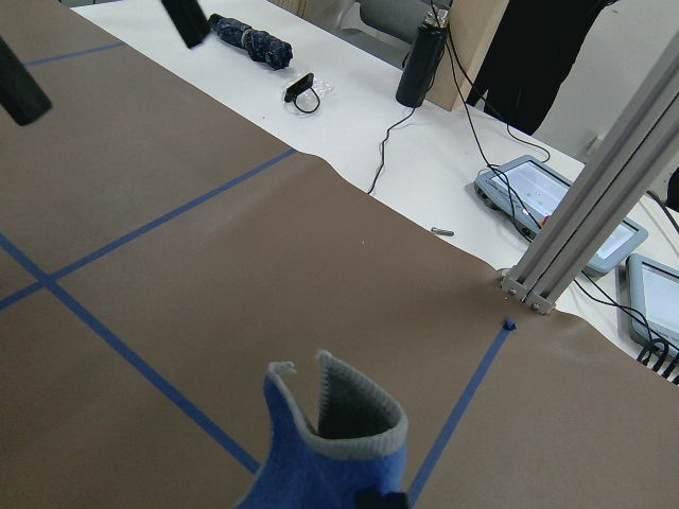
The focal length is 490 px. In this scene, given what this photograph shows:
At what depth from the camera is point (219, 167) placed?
69.0 cm

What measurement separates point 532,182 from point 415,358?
2.048 ft

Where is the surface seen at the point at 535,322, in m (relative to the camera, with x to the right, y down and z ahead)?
(0.242, 0.087, 0.610)

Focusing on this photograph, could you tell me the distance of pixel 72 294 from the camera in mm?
489

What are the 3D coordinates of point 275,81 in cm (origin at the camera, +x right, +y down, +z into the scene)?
(-15.1, -39.7, 113.1)

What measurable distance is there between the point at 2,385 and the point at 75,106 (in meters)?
0.457

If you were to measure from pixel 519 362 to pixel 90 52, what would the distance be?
0.829m

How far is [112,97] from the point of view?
2.476 feet

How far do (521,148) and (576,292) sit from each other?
47.0 centimetres

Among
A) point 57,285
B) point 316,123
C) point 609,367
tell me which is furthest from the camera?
point 316,123

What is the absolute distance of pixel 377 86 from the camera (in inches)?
48.61

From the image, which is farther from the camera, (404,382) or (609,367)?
(609,367)

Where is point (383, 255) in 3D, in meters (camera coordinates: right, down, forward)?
(0.056, 0.003, 0.638)

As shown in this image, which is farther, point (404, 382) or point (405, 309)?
point (405, 309)

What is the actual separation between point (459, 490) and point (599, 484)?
0.150 m

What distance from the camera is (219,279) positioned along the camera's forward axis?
54.6 centimetres

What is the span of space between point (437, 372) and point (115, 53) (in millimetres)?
757

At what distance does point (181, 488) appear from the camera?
0.386 meters

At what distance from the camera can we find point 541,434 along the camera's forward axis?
0.499 meters

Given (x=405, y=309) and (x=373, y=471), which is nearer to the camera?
(x=373, y=471)

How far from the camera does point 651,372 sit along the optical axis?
23.48 inches

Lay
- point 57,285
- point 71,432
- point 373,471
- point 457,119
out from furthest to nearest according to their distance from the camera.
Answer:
point 457,119, point 57,285, point 71,432, point 373,471

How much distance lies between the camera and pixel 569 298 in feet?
2.681
